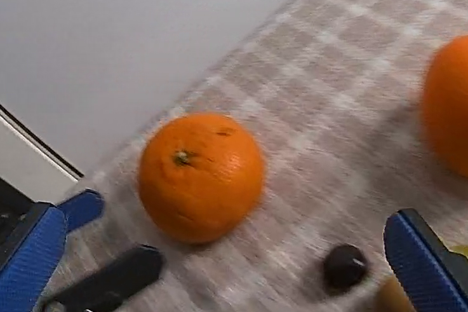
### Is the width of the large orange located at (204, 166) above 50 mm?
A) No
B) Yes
B

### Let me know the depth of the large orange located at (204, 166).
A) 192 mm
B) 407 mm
A

